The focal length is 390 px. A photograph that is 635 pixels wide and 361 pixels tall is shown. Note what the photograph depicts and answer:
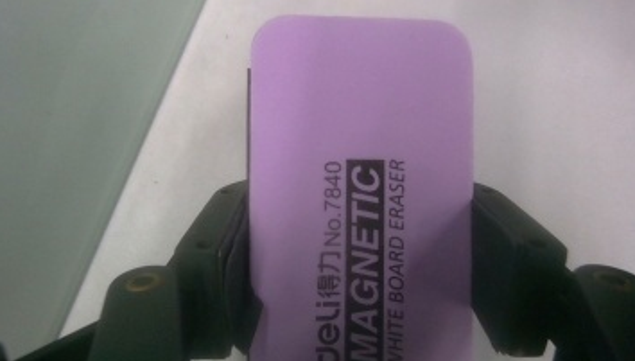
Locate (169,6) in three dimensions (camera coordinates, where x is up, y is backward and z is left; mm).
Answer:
(59, -131, 50)

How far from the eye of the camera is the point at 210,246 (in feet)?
0.228

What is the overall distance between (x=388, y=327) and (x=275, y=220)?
3.3 cm

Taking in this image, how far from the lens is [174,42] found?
5.37 inches

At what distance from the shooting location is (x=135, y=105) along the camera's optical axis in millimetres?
125

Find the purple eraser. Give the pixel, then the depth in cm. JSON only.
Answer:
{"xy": [363, 203], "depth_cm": 8.3}

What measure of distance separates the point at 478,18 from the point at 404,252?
0.115m

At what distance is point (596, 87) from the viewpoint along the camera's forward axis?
5.89 inches

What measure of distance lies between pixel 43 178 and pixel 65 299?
0.122 ft

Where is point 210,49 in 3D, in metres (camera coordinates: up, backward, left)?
(0.048, -0.142, 0.039)

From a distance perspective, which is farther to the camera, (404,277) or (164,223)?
(164,223)

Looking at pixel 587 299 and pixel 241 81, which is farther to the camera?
pixel 241 81

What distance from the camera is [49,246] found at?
10.7 centimetres

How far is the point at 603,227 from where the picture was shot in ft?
0.444

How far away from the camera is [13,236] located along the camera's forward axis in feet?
0.322

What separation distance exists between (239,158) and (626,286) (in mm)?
106

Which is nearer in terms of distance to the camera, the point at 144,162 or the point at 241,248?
the point at 241,248

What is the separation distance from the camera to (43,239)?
105mm
